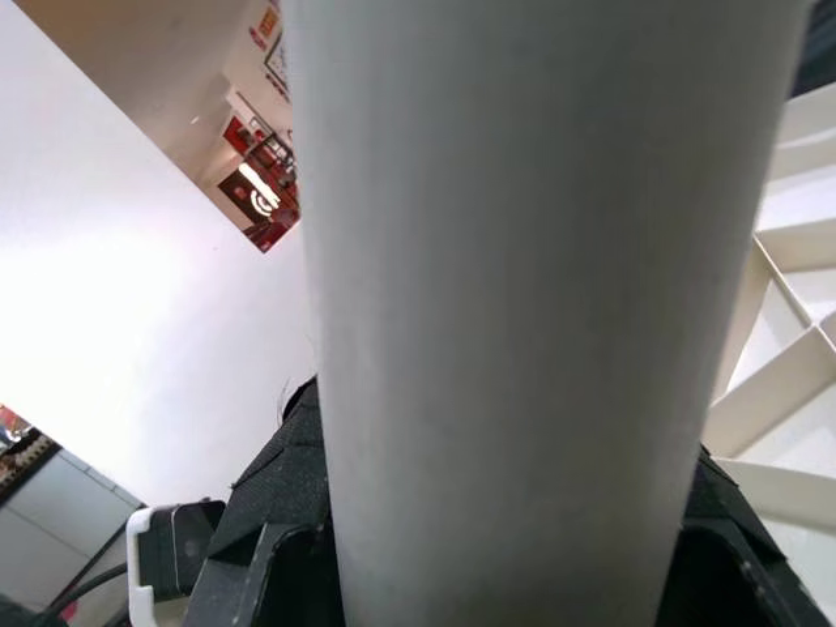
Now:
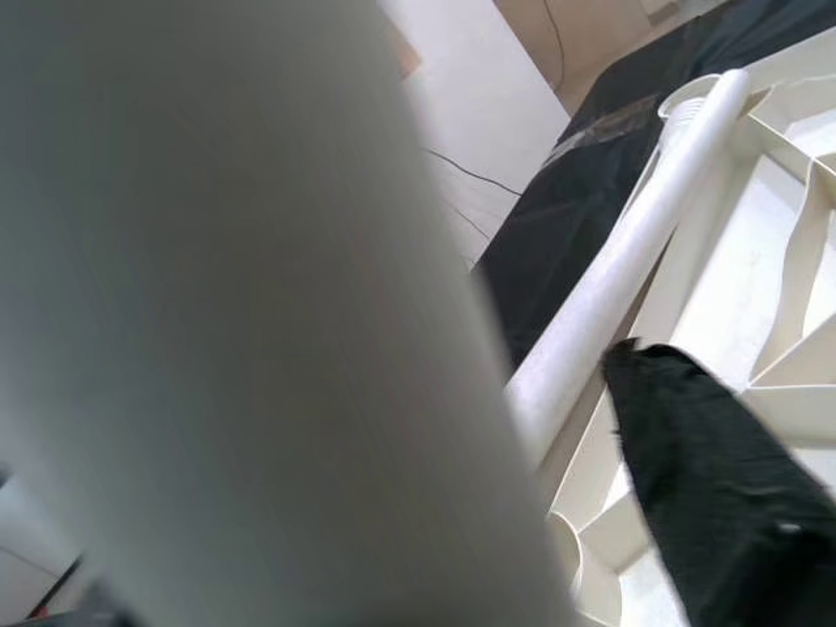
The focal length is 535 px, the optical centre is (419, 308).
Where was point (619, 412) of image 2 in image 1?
on the gripper
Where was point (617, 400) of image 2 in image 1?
on the gripper
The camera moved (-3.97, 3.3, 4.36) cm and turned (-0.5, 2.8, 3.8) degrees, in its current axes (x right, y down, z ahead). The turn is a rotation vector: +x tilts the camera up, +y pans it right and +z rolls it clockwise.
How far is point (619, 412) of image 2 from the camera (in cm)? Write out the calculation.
Match in image 1: it moves with the camera, so can't triangulate
Estimated depth: about 9.2 cm
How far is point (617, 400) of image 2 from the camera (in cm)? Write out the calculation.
Match in image 1: it moves with the camera, so can't triangulate
Estimated depth: about 9.4 cm
